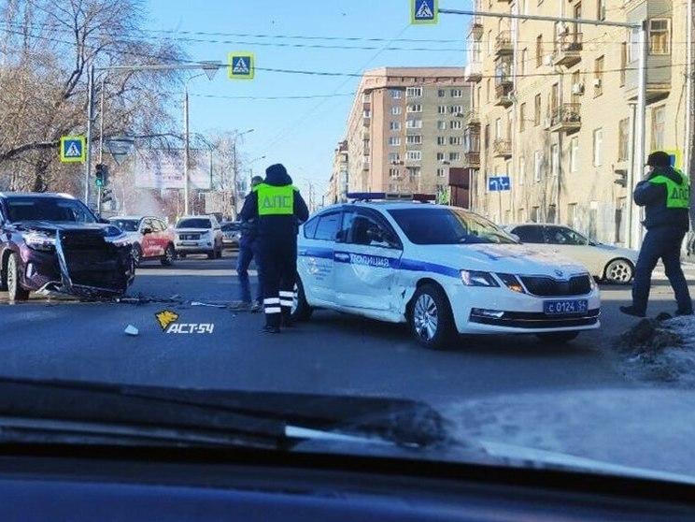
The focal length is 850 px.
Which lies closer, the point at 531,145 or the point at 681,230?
the point at 681,230

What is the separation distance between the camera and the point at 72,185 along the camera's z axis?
44.3 m

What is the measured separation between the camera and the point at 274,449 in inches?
68.5

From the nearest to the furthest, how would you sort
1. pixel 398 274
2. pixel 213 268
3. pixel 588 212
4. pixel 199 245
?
pixel 398 274 → pixel 213 268 → pixel 199 245 → pixel 588 212

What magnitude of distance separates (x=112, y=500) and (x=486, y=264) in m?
7.21

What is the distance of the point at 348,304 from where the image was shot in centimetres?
1004

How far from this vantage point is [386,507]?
1.52m

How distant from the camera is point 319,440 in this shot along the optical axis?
182 cm

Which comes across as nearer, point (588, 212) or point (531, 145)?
point (588, 212)

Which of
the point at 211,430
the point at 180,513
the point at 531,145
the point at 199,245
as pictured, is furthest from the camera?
the point at 531,145

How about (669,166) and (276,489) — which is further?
(669,166)

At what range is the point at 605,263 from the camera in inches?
717

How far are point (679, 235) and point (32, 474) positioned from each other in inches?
384

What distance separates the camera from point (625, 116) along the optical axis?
34.1m

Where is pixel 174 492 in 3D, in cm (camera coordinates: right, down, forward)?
(-32, 42, 155)

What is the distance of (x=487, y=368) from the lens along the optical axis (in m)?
7.80

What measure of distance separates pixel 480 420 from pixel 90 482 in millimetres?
1100

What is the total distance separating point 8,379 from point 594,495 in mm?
1371

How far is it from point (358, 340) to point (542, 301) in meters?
2.22

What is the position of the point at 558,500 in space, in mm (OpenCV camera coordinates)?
(386, 439, 1548)

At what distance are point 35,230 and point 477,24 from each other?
48.1m

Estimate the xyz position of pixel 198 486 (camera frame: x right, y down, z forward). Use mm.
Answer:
(-277, 419, 1572)

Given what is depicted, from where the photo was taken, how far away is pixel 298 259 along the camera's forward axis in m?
11.1
